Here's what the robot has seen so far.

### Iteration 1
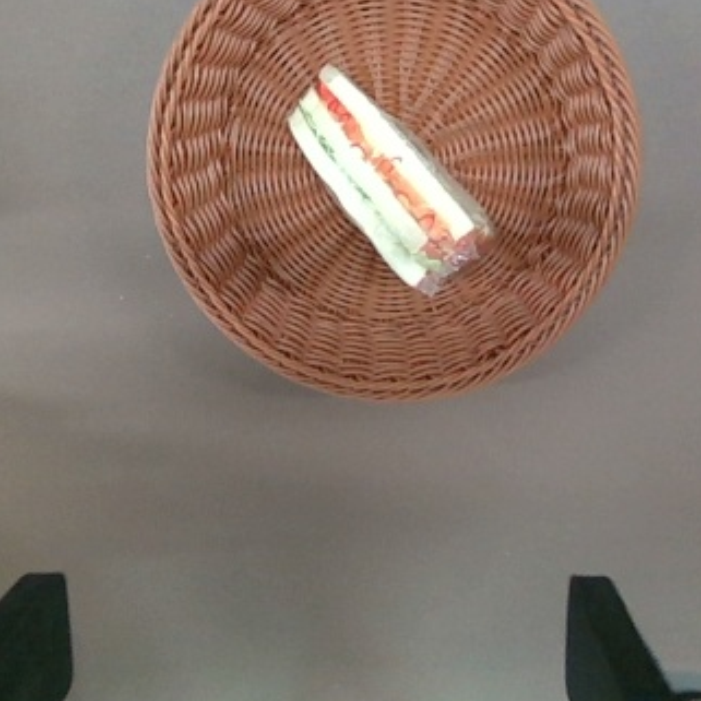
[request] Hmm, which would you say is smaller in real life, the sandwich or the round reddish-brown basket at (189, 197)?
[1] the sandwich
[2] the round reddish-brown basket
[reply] 1
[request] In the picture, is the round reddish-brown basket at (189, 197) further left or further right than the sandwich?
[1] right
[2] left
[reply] 2

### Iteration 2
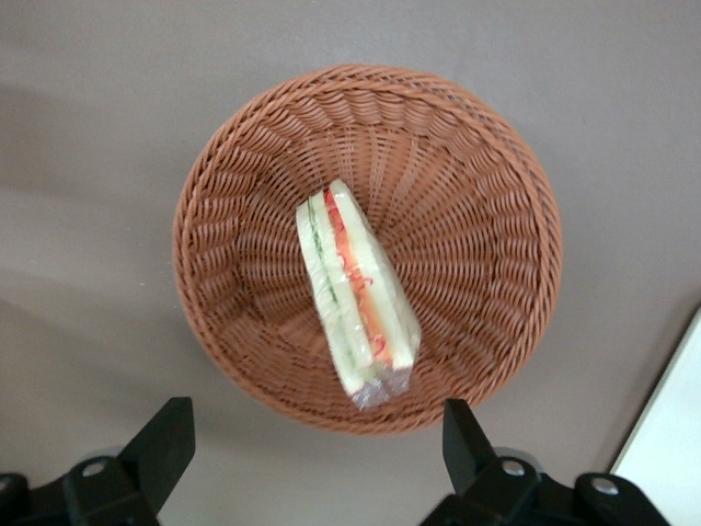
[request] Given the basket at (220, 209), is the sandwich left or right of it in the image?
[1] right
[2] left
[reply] 1

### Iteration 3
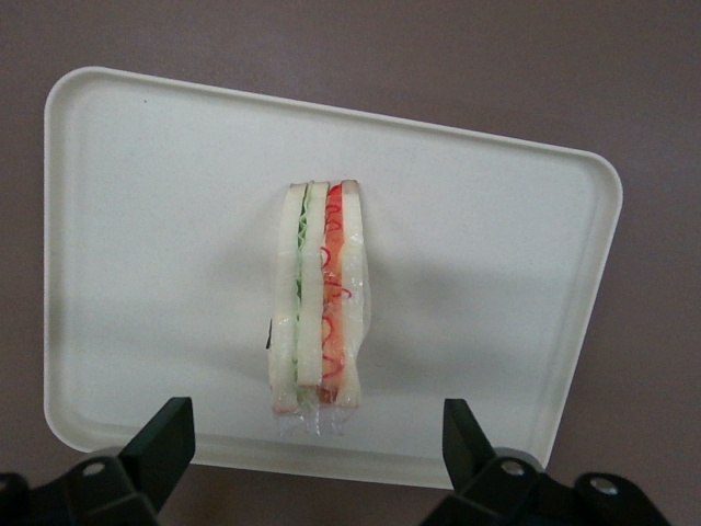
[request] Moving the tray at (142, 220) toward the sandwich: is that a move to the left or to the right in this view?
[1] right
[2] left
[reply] 1
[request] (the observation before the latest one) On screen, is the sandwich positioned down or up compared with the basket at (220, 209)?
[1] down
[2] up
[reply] 1
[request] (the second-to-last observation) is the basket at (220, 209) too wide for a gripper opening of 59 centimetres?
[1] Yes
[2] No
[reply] 2
